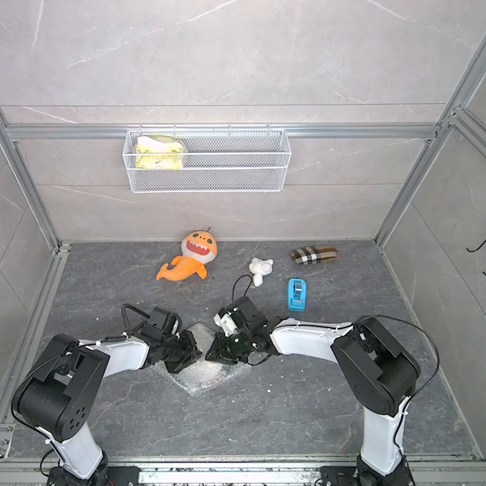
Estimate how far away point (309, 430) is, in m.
0.826
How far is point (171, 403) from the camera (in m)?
0.868
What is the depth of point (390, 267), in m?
1.223
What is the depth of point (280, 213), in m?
1.180
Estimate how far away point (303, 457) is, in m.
0.806
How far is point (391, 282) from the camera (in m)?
1.146
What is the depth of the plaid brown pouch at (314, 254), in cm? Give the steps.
Endpoints: (289, 254), (339, 254)
True span ≈ 16.8 cm
Span in pixels = 339 - 289 = 50 px
Focal length ≈ 340 px
Distance = focal length × true span / span in pixels = 340 × 16.8 / 50 = 114.2 cm
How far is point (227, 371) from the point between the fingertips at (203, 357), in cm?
7.4
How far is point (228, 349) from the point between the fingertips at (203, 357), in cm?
11.0
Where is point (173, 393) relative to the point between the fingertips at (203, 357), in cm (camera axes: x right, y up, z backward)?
-7.9, -8.4, 4.1
